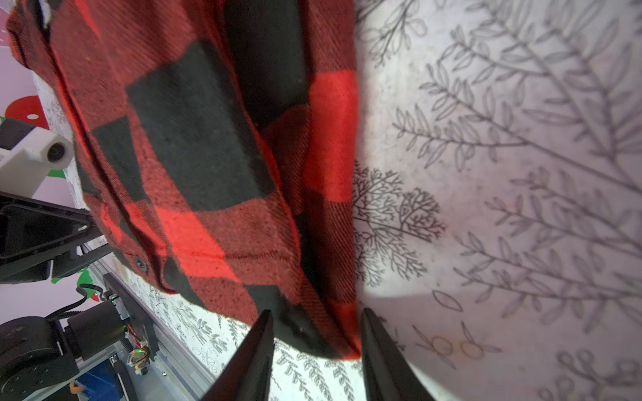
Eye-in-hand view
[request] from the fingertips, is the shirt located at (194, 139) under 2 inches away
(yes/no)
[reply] No
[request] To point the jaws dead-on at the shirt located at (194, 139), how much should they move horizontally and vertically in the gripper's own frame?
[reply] Left: 1.4 inches; up: 2.8 inches
